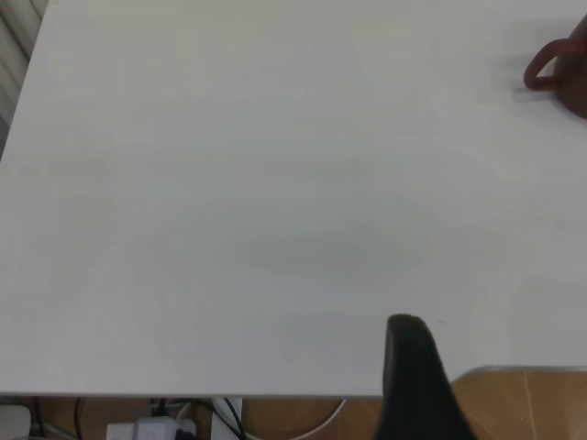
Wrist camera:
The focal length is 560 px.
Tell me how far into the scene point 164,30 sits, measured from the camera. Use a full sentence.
From the viewpoint of this photo, point 164,30 is 0.613 m away.
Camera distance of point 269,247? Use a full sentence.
Looking through the camera, point 269,247 is about 0.502 m away.
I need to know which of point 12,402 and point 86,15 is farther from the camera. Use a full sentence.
Of point 12,402 and point 86,15, the one with the larger depth is point 12,402.
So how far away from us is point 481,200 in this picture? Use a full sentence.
In this image, the depth of point 481,200 is roughly 0.515 m.
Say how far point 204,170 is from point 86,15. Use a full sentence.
Between point 204,170 and point 86,15, the distance is 0.248 m.
